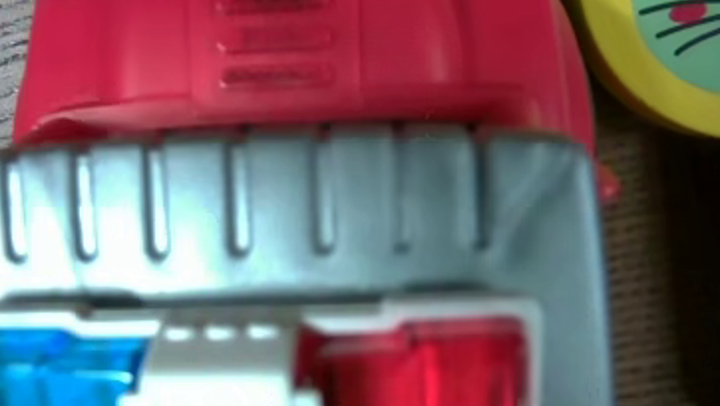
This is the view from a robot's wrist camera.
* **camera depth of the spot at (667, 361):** 0.105 metres.
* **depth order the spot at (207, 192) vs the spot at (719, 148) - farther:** The spot at (719, 148).
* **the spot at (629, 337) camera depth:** 0.104 metres.
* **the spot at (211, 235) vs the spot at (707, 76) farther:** The spot at (707, 76).
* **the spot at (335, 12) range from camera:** 0.063 metres.
